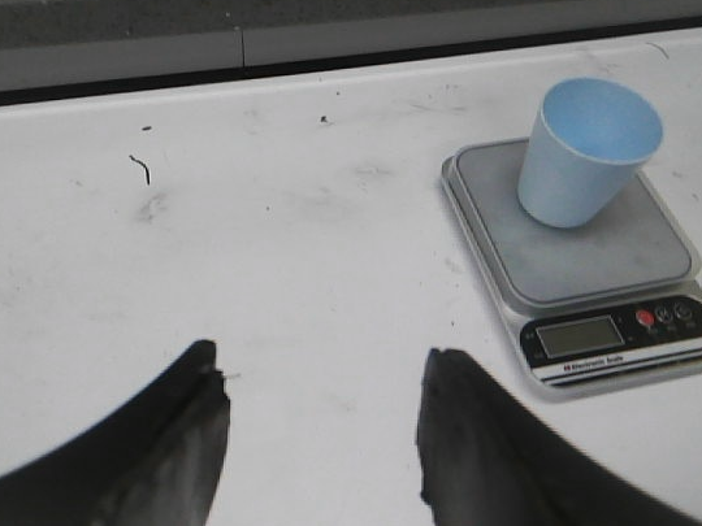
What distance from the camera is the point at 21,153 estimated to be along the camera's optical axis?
1.604ft

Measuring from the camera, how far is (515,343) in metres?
0.41

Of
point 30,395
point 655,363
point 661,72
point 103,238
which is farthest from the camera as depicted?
point 661,72

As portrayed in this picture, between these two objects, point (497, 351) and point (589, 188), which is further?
point (497, 351)

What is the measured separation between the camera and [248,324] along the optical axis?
426mm

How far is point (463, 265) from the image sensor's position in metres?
0.47

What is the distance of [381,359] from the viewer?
0.42m

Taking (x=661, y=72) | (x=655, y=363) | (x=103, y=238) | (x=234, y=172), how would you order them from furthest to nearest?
1. (x=661, y=72)
2. (x=234, y=172)
3. (x=103, y=238)
4. (x=655, y=363)

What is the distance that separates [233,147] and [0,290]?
7.83 inches

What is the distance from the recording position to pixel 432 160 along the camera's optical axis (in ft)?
1.72

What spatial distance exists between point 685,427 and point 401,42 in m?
0.39

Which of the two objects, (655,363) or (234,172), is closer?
(655,363)

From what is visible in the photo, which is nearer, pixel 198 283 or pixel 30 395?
pixel 30 395

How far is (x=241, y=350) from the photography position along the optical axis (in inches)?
16.37

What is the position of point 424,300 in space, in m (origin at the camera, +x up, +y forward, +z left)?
(-0.026, 0.449, -0.051)

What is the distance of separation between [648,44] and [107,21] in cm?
50.6

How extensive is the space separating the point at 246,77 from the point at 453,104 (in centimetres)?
18.6

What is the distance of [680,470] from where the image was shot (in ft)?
1.31

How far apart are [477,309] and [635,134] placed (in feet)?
0.50

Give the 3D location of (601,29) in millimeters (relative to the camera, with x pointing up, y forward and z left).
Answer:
(233, 638, -249)

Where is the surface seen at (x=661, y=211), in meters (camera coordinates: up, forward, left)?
(0.038, 0.466, -0.223)

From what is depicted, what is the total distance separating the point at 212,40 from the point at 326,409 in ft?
1.05

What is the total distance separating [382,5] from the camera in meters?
0.53
